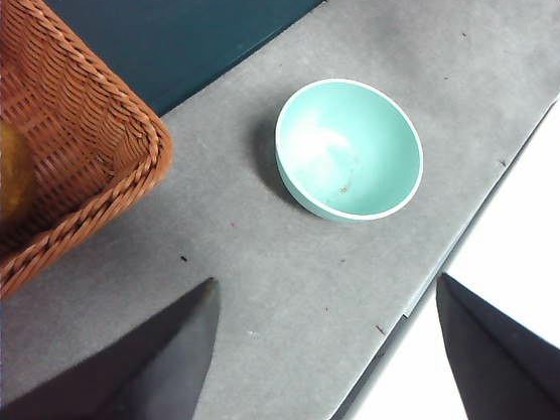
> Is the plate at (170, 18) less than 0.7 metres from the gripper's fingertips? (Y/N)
Y
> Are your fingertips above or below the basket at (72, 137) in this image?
below
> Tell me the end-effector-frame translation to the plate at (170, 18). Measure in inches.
left: 5.5 inches, up: 2.4 inches, forward: 12.7 inches
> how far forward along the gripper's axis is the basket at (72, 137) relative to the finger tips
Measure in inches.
8.6 inches
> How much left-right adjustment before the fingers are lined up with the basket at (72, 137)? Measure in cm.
left: 18.8 centimetres
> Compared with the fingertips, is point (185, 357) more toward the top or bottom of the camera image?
bottom
